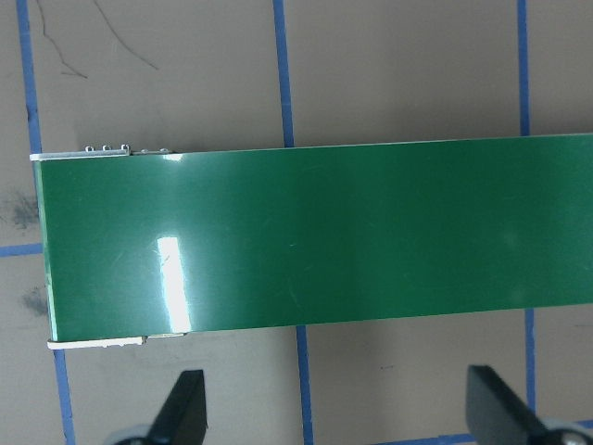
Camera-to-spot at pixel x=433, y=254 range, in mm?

372 mm

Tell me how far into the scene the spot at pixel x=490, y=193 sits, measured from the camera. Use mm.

373 mm

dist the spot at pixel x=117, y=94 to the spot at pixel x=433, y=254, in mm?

330 mm

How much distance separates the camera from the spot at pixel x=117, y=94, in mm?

410 mm

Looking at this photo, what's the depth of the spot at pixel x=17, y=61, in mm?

402 mm

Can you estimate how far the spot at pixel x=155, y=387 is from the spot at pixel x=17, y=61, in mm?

342 mm

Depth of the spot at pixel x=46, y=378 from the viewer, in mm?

424 mm

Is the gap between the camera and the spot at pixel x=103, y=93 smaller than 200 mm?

no

